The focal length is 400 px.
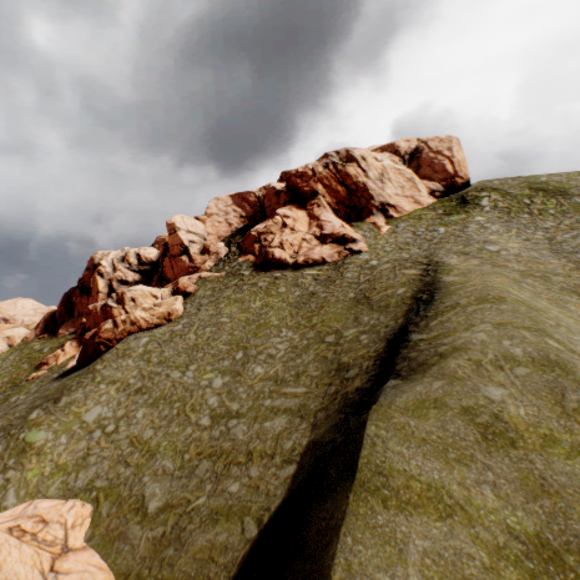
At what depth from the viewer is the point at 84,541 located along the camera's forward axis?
18.7 metres

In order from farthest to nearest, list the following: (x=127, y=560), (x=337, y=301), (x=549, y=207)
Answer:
1. (x=549, y=207)
2. (x=337, y=301)
3. (x=127, y=560)

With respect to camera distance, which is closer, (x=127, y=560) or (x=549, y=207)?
(x=127, y=560)

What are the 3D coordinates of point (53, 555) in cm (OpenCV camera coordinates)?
(-1014, 1127, 1687)

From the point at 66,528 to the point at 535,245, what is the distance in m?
40.7

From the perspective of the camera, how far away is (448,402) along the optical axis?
14075mm

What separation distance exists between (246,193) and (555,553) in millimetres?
54243

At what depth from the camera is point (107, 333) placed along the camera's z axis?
1437 inches

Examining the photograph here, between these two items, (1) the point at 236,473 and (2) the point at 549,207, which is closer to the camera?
(1) the point at 236,473

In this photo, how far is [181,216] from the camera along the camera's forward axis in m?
55.0

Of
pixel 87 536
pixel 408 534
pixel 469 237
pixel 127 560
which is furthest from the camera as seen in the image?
pixel 469 237

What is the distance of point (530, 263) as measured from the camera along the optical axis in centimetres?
3309

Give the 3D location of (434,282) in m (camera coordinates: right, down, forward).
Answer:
(10.19, -0.67, 29.86)

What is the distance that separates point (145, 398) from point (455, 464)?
72.5 ft

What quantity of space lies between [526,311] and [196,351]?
2283 centimetres

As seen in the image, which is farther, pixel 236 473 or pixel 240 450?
pixel 240 450

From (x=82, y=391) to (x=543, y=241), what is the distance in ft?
137

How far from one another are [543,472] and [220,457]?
1469 centimetres

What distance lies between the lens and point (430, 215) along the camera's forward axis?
162 feet

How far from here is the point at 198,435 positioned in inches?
935

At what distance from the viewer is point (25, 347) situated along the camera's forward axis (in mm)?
54462

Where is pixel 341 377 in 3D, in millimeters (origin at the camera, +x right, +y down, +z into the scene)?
(2815, 4914, 23785)

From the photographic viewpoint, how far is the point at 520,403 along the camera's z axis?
45.7 feet
